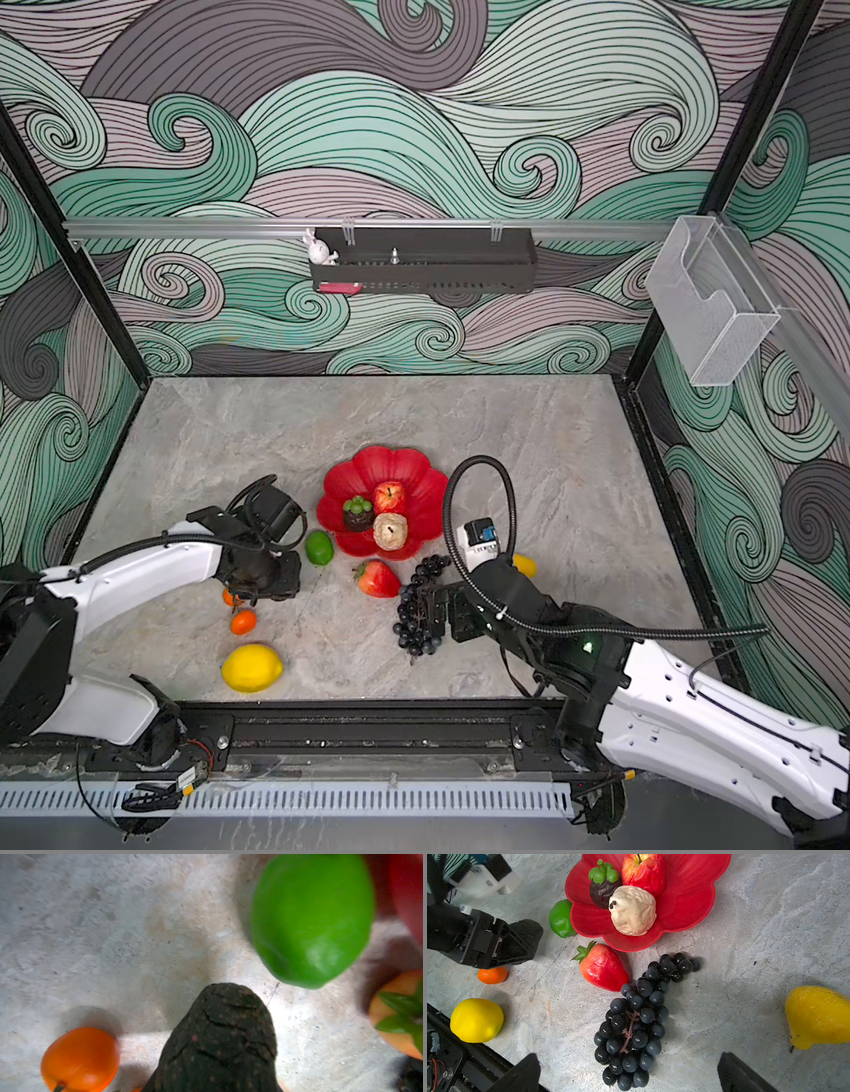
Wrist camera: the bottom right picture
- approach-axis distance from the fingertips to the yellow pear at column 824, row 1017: 0.06 m
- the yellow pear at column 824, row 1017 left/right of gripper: right
